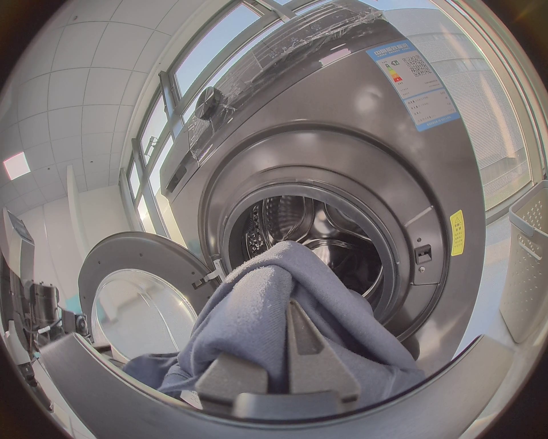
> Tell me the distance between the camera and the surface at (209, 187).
Roughly 27.0 cm
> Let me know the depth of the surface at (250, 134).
Roughly 19.4 cm
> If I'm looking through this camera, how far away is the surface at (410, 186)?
Roughly 12.6 cm
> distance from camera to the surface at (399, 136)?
Roughly 11.4 cm
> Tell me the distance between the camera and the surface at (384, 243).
Roughly 15.3 cm
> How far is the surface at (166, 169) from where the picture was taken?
Roughly 32.5 cm
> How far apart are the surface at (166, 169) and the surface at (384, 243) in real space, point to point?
Roughly 48.2 cm
